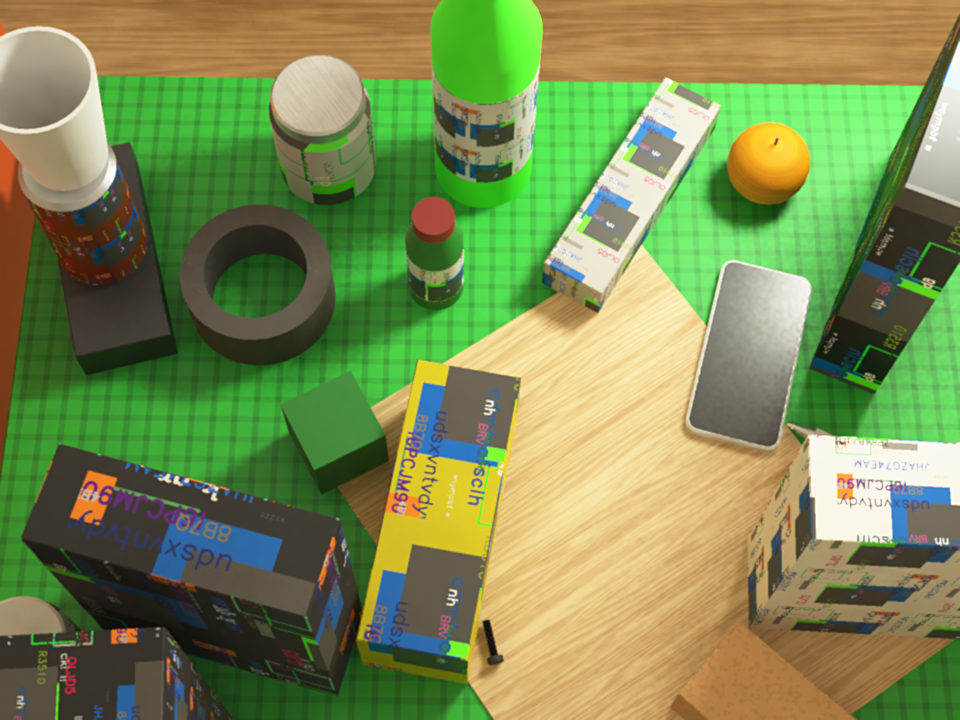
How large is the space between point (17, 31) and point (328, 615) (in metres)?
0.415

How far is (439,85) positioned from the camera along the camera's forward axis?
1.099 m

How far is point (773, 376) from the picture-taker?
1162mm

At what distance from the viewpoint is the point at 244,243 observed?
1.187 m

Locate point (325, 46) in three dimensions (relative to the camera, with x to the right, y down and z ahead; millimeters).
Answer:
(-216, -438, 2196)

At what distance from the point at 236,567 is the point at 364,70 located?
55.15 inches

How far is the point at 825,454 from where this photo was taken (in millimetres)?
917

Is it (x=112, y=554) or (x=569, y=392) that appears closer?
(x=112, y=554)

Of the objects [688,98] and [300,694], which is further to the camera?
[688,98]

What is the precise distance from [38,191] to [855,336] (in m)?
0.569

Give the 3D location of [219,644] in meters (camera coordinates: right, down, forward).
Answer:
(-0.169, 0.184, 1.017)

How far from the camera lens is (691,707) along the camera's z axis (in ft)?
3.384

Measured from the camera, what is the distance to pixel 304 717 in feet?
3.514

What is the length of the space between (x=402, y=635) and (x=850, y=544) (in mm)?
295

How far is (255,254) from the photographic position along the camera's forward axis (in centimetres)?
120.8

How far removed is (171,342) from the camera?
1154mm

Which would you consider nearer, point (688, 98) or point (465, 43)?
point (465, 43)
